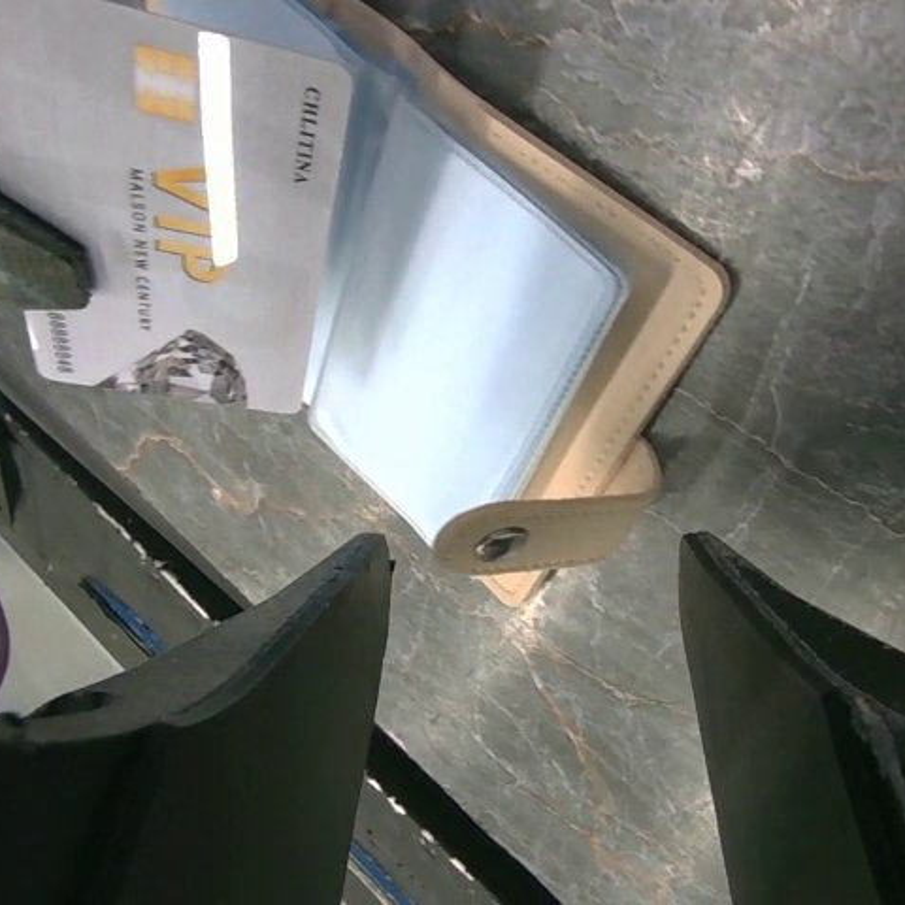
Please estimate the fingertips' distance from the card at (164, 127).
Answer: Approximately 9.4 cm.
